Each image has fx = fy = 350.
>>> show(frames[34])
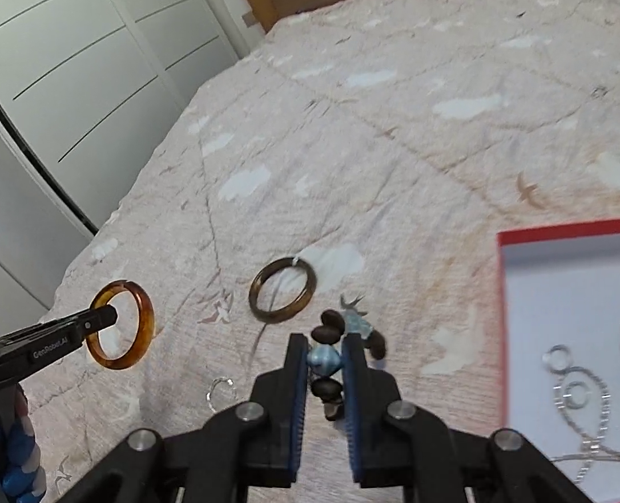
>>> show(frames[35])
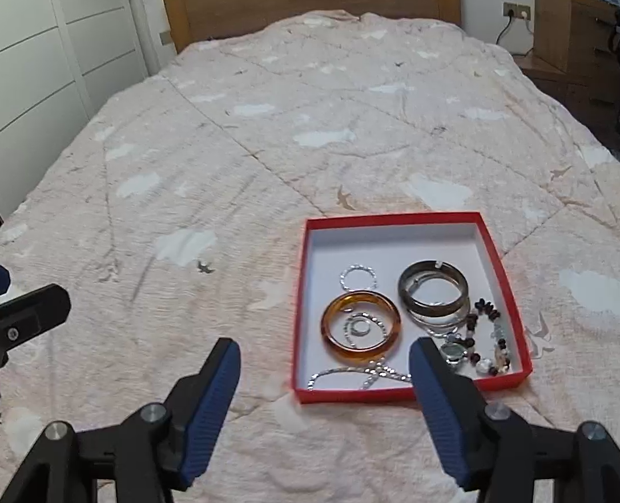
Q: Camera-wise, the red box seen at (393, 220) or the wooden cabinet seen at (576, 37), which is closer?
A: red box
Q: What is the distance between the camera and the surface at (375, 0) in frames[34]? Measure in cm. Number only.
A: 101.7
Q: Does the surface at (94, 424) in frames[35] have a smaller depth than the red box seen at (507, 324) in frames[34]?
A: nope
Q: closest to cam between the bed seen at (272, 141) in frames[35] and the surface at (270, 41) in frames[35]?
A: bed seen at (272, 141) in frames[35]
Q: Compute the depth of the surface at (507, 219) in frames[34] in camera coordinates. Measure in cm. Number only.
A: 28.6
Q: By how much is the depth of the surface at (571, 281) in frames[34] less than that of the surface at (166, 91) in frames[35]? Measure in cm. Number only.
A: 87.4
